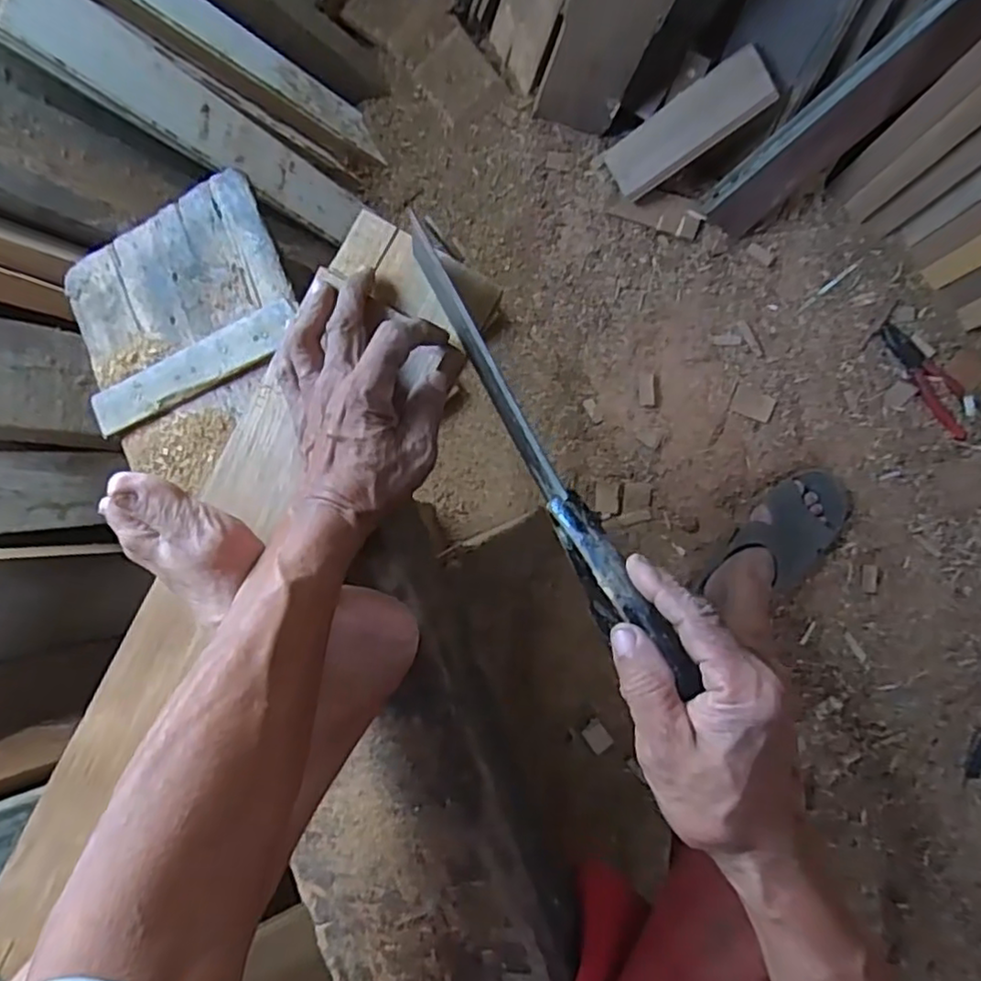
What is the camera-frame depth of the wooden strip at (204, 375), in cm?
50.6
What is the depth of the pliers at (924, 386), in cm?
94.9
